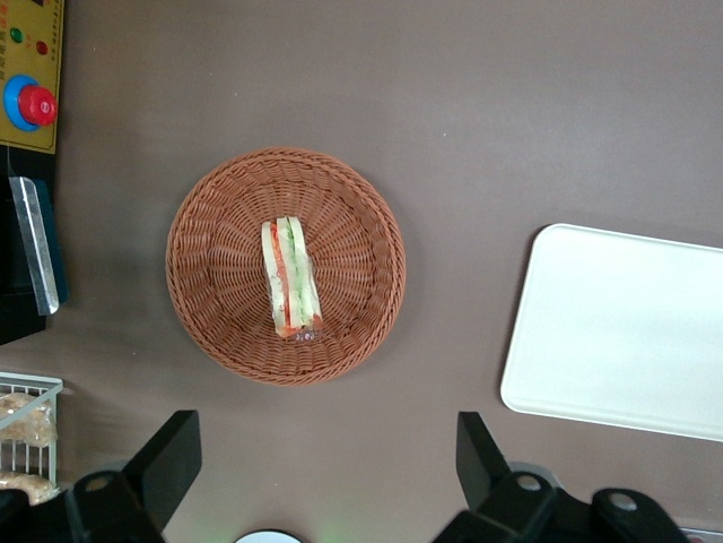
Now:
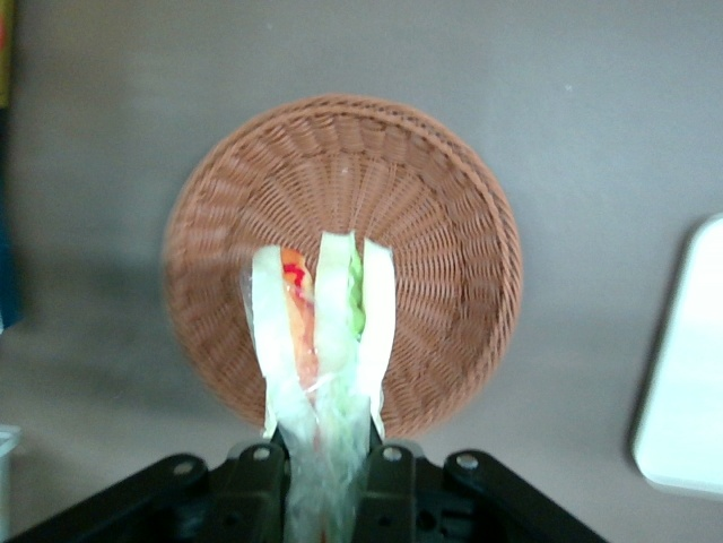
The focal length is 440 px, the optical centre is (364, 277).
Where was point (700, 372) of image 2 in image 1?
[545, 333]
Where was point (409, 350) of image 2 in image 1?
[338, 317]
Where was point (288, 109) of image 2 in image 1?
[246, 157]
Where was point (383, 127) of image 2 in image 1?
[310, 167]
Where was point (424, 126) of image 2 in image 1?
[336, 167]
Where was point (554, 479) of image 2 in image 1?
[446, 410]
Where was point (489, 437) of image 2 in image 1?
[399, 380]
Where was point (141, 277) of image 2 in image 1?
[150, 269]
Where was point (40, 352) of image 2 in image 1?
[79, 322]
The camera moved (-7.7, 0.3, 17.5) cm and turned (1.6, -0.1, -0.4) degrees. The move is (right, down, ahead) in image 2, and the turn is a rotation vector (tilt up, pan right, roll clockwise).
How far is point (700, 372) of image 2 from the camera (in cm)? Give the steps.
In image 1: (545, 333)
Lens distortion: small
With the camera's turn undone = (545, 333) rotated by (-1.6, 0.1, 0.4) degrees = (546, 347)
Parallax in x = 546 - 700 = -154 px
Pixels from centre = 546 - 364 = 182 px
Depth = (focal length · move right - pixels from centre · move ahead) / parallax = (440 · (-7.7) - 182 · 17.5) / (-154) = (-3388 - 3185) / (-154) = -6573 / (-154) = 42.7 cm
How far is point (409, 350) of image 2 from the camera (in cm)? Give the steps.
In image 1: (338, 317)
Lens distortion: small
With the camera's turn undone = (338, 317) rotated by (-1.6, 0.1, 0.4) degrees = (338, 329)
Parallax in x = 338 - 409 = -71 px
Pixels from centre = 338 - 364 = -26 px
Depth = (focal length · move right - pixels from centre · move ahead) / parallax = (440 · (-7.7) - (-26) · 17.5) / (-71) = (-3388 - (-455)) / (-71) = -2933 / (-71) = 41.3 cm
